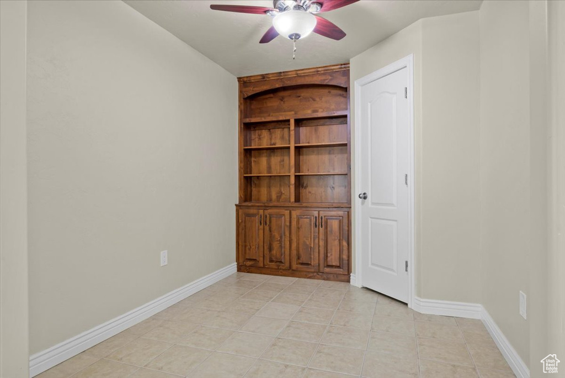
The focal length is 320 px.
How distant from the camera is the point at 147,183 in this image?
278 centimetres

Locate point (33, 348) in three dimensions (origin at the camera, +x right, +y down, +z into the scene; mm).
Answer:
(-1436, 920, 1865)

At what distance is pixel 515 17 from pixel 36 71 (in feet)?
9.57

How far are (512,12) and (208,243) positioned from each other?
3.30 metres

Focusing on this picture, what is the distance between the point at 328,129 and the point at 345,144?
0.41 m

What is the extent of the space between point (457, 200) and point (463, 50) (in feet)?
4.16

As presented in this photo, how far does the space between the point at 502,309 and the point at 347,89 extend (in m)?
2.74

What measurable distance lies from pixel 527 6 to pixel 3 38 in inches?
95.5

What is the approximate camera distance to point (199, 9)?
264 cm

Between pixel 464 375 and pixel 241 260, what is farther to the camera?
pixel 241 260

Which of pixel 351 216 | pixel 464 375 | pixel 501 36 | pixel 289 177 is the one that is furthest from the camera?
pixel 289 177

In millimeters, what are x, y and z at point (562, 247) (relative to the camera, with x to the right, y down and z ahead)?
(904, 188, 1045)

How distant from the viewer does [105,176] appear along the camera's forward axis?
238 centimetres

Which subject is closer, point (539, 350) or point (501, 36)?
point (539, 350)

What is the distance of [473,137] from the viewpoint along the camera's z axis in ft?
8.88

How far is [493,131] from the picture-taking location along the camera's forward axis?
2.38 m

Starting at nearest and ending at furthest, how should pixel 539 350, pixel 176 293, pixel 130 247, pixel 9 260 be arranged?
pixel 9 260 → pixel 539 350 → pixel 130 247 → pixel 176 293

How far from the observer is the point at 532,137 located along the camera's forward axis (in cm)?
128

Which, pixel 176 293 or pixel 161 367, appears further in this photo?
pixel 176 293

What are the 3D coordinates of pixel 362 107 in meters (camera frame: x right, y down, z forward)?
(0.89, -0.90, 3.57)

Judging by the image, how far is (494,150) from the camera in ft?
7.71

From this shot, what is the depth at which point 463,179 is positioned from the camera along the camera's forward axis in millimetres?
2736

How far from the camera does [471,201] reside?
2715 mm
